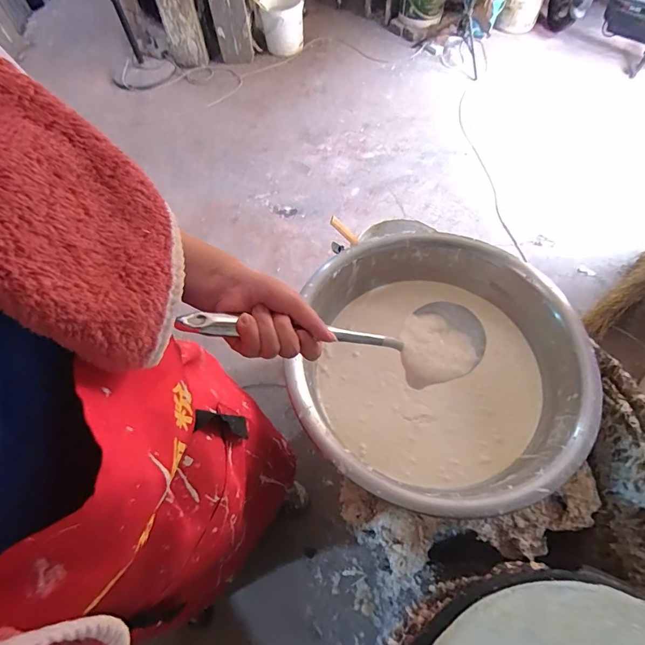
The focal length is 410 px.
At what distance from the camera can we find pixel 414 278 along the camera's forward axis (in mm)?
871

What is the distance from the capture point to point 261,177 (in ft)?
6.68

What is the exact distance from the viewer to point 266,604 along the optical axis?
1.19 m

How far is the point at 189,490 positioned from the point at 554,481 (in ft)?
1.61

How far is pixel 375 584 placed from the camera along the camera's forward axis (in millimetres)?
1186

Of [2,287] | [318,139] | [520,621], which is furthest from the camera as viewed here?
[318,139]

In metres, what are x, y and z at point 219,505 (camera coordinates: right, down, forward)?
(-0.119, 0.213, 0.474)

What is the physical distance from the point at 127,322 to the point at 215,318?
148 mm

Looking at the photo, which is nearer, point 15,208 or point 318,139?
point 15,208

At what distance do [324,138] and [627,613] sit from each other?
2.23m

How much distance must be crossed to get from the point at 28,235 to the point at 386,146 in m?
2.23

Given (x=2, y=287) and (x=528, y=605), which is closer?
(x=2, y=287)

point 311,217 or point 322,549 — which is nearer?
point 322,549

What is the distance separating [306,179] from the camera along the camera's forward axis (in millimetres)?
2041

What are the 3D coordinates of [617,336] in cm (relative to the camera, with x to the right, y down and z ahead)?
(110.0, 5.3, 152.3)

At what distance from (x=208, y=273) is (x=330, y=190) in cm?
176.3

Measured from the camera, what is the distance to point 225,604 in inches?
47.67

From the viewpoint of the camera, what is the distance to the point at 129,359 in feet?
0.76

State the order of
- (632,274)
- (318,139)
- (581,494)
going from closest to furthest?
(581,494) → (632,274) → (318,139)

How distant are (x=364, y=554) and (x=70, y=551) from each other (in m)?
1.18

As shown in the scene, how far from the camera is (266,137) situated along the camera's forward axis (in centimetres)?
224.5

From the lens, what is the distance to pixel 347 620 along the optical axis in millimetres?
1145

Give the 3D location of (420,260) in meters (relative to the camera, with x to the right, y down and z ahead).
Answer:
(0.203, -0.128, 0.843)
